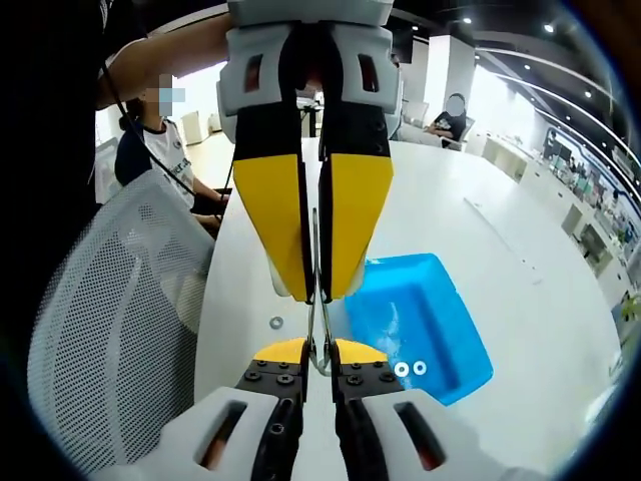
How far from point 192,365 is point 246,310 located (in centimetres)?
10.8

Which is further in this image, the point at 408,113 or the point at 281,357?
the point at 408,113

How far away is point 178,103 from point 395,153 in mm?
4249

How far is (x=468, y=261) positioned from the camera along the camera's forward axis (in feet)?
0.985

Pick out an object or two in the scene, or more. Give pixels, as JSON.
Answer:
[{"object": "thin silver metal tweezers", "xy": [318, 326]}, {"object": "white mesh chair", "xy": [109, 300]}]

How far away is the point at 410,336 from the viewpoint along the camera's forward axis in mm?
211

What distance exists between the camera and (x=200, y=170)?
7.312 feet

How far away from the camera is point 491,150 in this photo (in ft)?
6.664

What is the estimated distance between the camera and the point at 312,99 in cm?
74.5

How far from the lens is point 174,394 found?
0.146m

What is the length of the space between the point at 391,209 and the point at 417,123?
10.697 ft

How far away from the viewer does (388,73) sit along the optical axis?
0.205ft

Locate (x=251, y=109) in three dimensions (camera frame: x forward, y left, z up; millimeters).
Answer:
(60, 25, 47)

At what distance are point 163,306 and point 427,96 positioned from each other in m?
4.516

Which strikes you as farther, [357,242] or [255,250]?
[255,250]

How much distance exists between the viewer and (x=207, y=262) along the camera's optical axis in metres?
0.294

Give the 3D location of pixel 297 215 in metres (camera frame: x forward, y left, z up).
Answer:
(0.062, 0.007, 0.008)

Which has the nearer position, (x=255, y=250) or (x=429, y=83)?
(x=255, y=250)
